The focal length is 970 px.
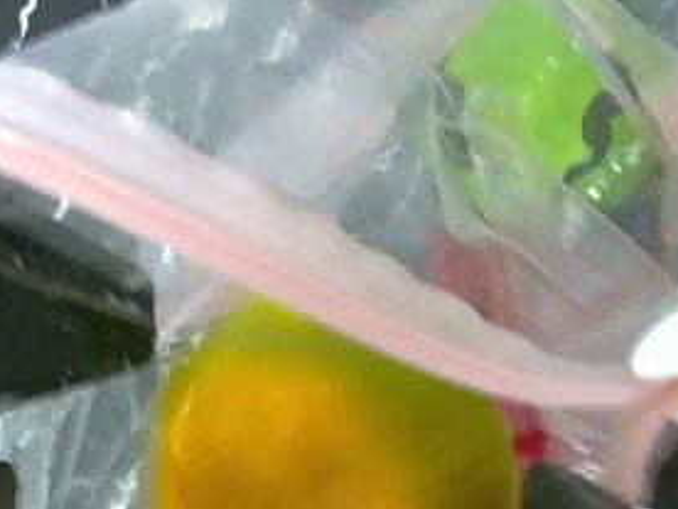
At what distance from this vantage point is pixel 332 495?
0.16m

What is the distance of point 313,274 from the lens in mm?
129

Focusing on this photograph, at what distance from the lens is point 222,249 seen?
12.9 cm

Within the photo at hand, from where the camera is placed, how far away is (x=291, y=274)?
0.13 m

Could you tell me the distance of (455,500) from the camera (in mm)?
158

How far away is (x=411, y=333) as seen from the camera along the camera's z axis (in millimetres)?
129

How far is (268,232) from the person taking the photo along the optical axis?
0.435ft

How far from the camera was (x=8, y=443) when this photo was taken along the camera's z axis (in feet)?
1.55

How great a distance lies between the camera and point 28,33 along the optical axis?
540 mm
